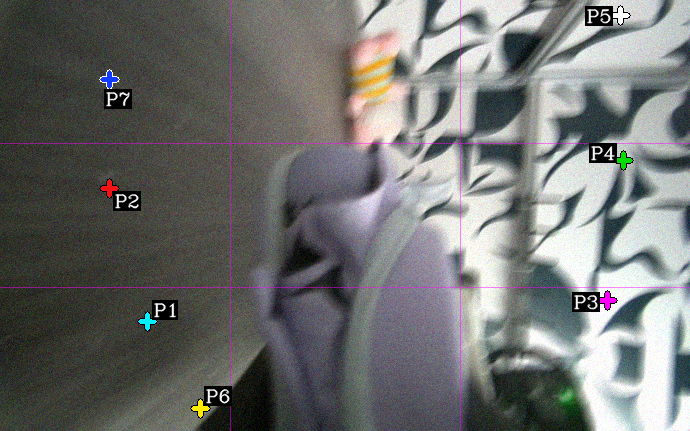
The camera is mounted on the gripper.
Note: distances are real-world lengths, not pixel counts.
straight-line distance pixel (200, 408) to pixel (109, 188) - 140 mm
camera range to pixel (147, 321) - 116 mm
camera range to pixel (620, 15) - 484 mm
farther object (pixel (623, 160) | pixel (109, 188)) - Pixel (623, 160)
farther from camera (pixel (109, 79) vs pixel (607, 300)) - Pixel (607, 300)
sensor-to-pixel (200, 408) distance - 154 mm
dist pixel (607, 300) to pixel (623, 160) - 345 mm
